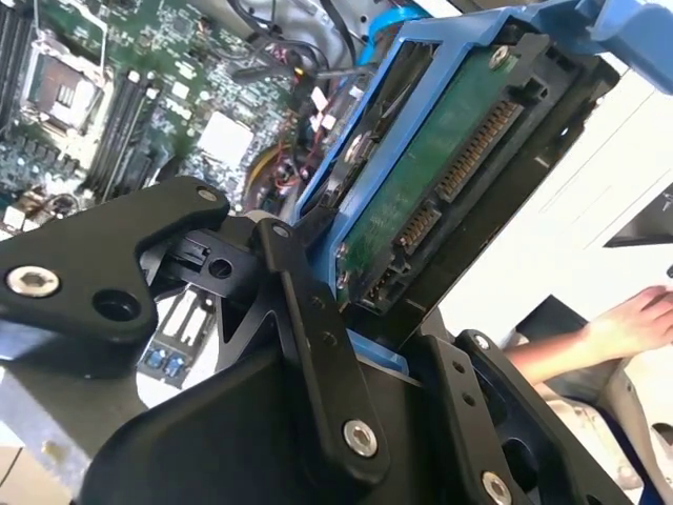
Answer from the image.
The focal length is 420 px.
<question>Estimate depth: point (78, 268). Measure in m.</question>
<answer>0.070</answer>
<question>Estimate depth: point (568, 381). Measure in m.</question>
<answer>1.055</answer>
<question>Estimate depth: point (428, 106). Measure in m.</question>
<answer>0.115</answer>
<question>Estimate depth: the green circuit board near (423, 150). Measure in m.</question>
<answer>0.112</answer>
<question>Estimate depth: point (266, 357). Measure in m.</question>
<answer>0.081</answer>
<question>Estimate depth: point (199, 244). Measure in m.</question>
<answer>0.105</answer>
